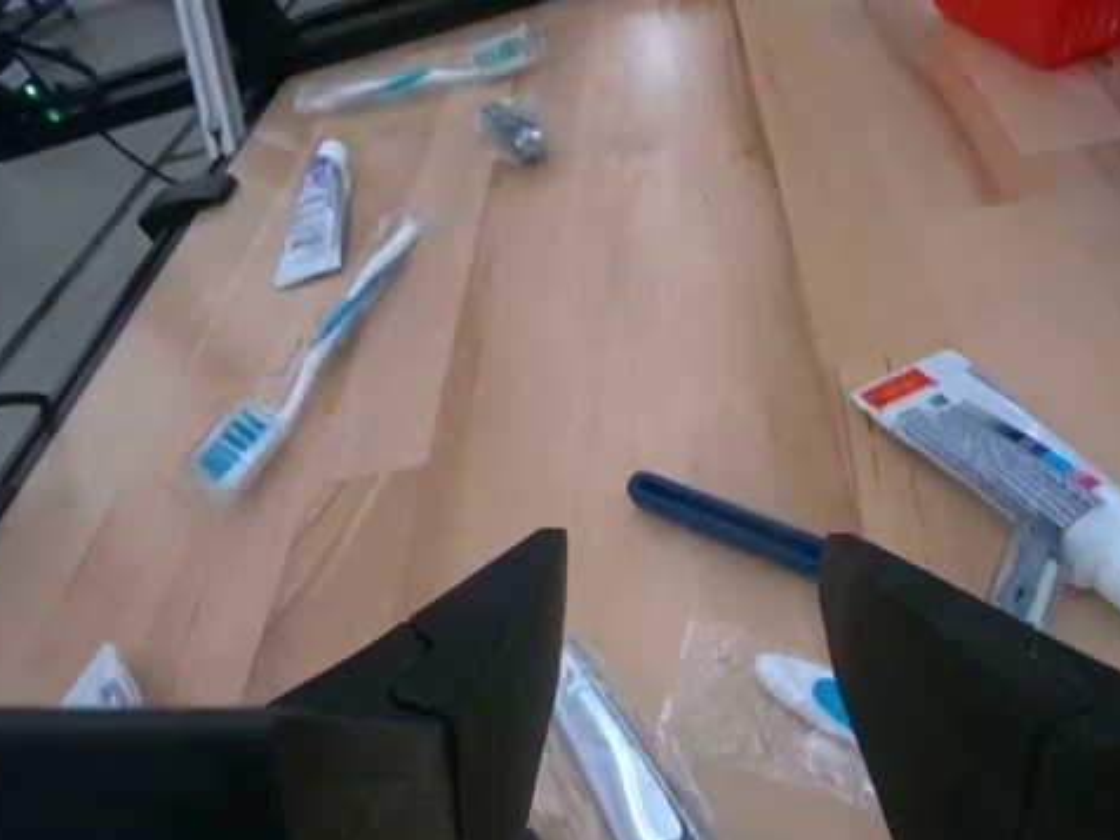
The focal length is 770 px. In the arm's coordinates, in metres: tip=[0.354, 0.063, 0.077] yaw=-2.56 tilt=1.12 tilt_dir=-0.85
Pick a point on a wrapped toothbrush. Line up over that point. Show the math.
Wrapped toothbrush: pixel (803, 685)
Going straight down, the gripper lands at: (786, 771)
Offset right in the image ≈ 0.006 m
Offset up in the image ≈ 0.018 m
Image right, in the arm's axes = (cos(yaw), sin(yaw)) = (cos(-2.56), sin(-2.56)) = (-0.836, -0.549)
Image up, in the arm's axes = (-sin(yaw), cos(yaw)) = (0.549, -0.836)
Move = offset right × image right + offset up × image up = 0.006 × (-0.836, -0.549) + 0.018 × (0.549, -0.836) = (0.005, -0.018) m
Goal = tip + move = (0.354, 0.063) + (0.005, -0.018) = (0.359, 0.045) m
Length of the move = √(0.005² + (-0.018)²) = 0.019 m
Lined up before moving (within 0.02 m)? 0.019 < 0.02, so yes
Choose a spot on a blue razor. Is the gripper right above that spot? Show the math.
Blue razor: pixel (728, 523)
Going straight down, the gripper lands at: (786, 771)
Offset right in the image ≈ -0.008 m
Offset up in the image ≈ 0.065 m
Image right, in the arm's axes = (cos(yaw), sin(yaw)) = (cos(-2.56), sin(-2.56)) = (-0.836, -0.549)
Image up, in the arm's axes = (-sin(yaw), cos(yaw)) = (0.549, -0.836)
Move = offset right × image right + offset up × image up = -0.008 × (-0.836, -0.549) + 0.065 × (0.549, -0.836) = (0.042, -0.050) m
Goal = tip + move = (0.354, 0.063) + (0.042, -0.050) = (0.396, 0.013) m
Length of the move = √(0.042² + (-0.050)²) = 0.065 m
Lined up (within 0.02 m)? 0.065 ≥ 0.02, so no
